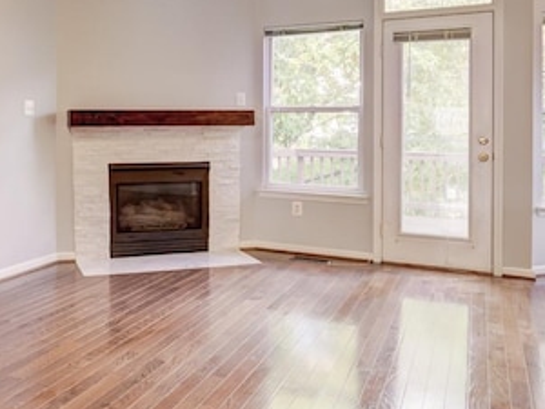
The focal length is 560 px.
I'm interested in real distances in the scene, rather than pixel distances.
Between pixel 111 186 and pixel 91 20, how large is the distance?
1.43 meters

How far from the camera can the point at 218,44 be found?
4962 mm

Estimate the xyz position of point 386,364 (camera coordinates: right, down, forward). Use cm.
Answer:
(53, 77, 304)

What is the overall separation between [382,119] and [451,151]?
578 millimetres

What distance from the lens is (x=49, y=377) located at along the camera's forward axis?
2.61 meters

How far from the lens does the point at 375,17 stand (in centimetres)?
474

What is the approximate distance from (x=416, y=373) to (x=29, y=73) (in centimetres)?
335

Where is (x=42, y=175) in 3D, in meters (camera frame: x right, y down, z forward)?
(-1.88, -0.23, 4.38)

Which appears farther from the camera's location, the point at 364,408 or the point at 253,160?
the point at 253,160

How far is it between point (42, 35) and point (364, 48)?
2692 mm

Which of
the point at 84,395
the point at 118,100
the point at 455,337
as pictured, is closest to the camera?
the point at 84,395

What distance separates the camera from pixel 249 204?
5300 millimetres

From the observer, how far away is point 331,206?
16.8 ft

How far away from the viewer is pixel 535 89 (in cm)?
462

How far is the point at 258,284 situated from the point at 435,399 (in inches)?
69.4

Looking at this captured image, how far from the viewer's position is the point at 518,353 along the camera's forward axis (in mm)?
3297

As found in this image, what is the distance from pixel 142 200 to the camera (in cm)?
494

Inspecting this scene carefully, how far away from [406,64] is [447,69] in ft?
1.03

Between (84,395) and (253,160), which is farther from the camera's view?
(253,160)

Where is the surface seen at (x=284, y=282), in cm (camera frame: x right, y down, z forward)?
(6, 56, 434)

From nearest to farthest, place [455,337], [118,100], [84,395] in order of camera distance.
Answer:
[84,395] → [455,337] → [118,100]

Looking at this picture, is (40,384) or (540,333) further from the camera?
(540,333)

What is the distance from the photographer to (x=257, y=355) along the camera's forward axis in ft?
9.90
